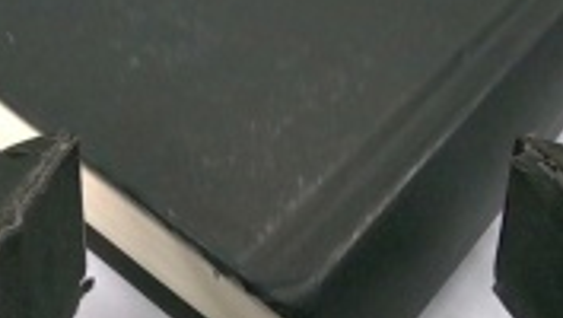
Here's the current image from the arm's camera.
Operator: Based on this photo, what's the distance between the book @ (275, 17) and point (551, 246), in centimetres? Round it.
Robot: Roughly 7 cm.
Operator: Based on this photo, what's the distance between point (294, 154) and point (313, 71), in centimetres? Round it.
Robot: Roughly 2 cm.
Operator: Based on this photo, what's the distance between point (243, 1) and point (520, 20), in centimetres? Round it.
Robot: Roughly 5 cm.
